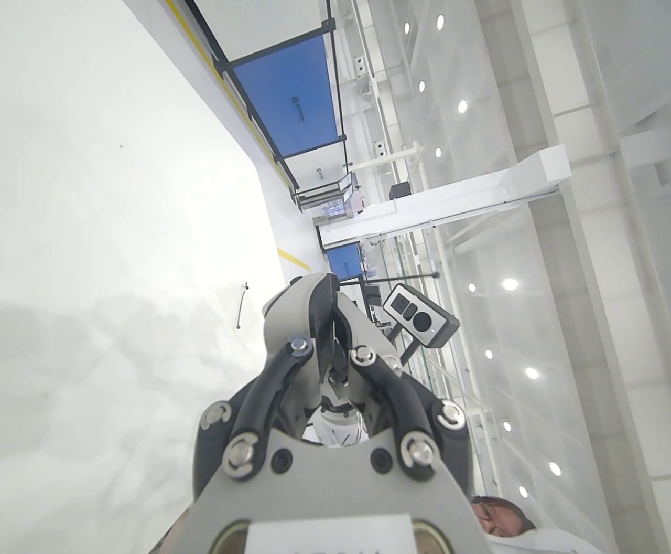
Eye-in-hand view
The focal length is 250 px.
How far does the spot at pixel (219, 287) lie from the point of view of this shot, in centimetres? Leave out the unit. 36
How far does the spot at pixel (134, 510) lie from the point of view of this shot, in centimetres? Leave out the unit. 17
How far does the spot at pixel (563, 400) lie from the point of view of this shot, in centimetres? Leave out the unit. 282
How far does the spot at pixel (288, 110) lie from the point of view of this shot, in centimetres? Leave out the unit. 225
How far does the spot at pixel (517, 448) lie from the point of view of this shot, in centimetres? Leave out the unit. 372
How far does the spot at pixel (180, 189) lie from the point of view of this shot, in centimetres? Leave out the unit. 32
